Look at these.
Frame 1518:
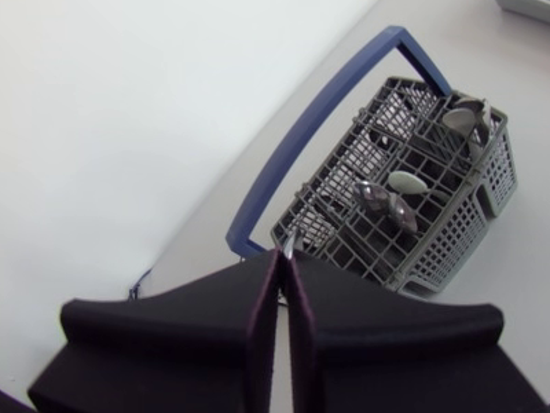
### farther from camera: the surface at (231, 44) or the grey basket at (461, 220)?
surface at (231, 44)

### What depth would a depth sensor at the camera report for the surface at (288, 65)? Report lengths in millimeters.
628

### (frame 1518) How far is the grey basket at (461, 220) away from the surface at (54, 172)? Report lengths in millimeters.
756

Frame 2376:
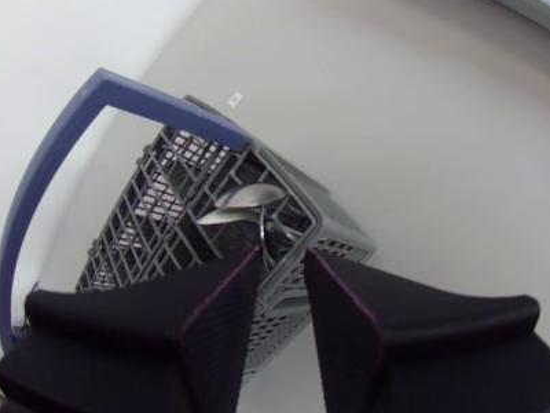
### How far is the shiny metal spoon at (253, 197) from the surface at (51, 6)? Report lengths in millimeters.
509

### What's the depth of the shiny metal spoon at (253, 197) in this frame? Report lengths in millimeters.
151

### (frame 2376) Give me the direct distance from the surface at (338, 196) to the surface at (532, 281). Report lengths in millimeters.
175

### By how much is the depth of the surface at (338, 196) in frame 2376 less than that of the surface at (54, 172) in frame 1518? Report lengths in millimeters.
323

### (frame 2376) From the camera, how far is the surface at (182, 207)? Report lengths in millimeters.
182

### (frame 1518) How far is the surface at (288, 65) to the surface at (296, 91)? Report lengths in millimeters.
62

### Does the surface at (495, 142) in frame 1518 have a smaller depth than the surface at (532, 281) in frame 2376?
no

